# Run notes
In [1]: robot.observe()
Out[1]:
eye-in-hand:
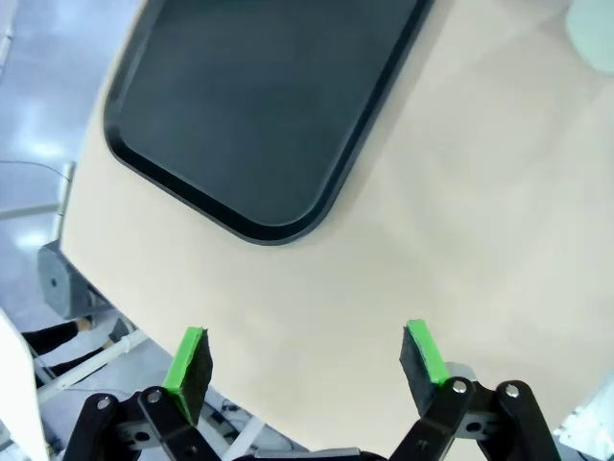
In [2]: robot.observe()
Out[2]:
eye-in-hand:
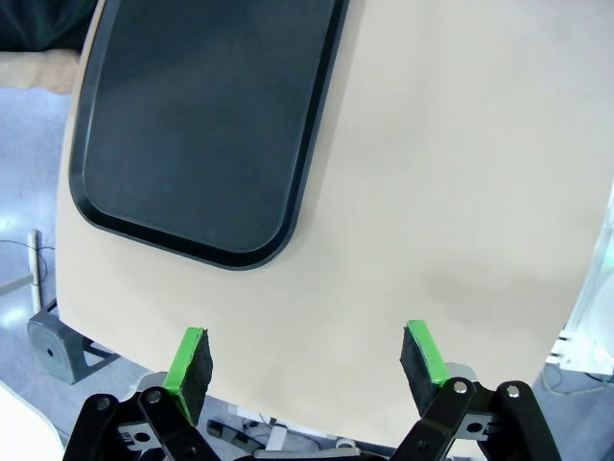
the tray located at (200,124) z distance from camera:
30.1 centimetres
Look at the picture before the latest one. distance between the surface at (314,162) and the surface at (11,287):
289.6 centimetres
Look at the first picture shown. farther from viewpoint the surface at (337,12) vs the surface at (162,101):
The surface at (162,101)
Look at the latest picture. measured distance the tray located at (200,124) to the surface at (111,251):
17.6 centimetres
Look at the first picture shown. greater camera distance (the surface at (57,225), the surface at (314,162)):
The surface at (57,225)
